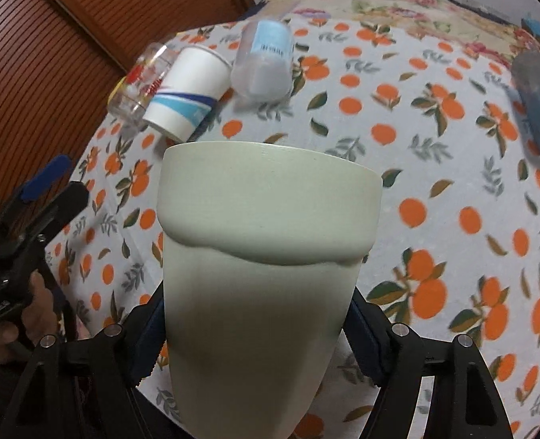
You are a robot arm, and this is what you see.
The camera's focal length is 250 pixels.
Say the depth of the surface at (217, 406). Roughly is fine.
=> 80 millimeters.
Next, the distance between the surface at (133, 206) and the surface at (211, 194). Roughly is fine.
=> 201 millimeters.
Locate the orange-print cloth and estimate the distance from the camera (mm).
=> (441, 210), 143 millimeters
